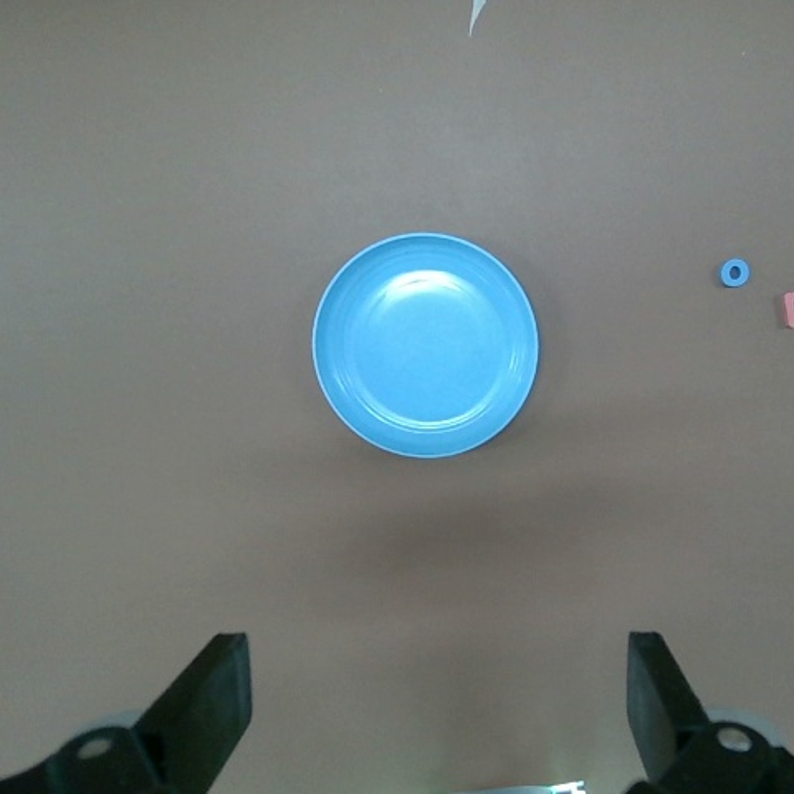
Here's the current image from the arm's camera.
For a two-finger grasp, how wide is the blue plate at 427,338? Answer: 19.6 cm
